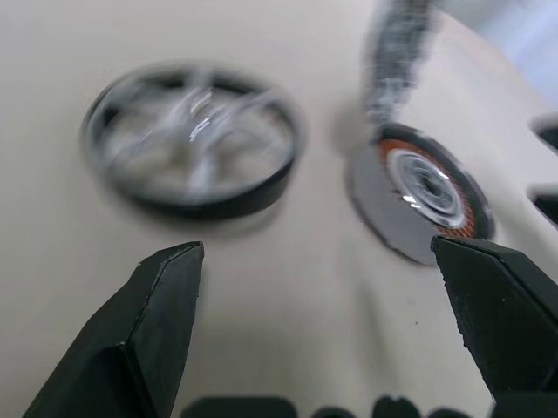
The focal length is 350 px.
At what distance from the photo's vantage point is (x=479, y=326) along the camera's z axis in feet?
0.26

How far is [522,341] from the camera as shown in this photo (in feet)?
0.22

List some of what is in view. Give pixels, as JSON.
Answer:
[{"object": "rotor", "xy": [193, 144]}]

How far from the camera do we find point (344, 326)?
0.477 ft

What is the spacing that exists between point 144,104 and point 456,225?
6.61 inches

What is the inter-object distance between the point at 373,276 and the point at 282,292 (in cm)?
5.6

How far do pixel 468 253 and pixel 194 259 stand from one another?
7.1 centimetres

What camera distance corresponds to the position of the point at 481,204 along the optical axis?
0.21 m

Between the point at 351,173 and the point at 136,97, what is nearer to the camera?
the point at 136,97

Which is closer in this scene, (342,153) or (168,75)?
(168,75)

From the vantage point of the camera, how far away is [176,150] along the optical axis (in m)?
0.14

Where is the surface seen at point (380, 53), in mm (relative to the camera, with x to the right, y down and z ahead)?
(50, -80, 173)

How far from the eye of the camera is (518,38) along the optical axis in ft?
3.03

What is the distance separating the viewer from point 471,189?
22.0 centimetres

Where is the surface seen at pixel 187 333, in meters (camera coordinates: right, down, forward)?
(-0.024, 0.031, 0.088)

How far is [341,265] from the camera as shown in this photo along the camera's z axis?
16.4 centimetres

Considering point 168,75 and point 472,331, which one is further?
point 168,75

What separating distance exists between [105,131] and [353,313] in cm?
12.4
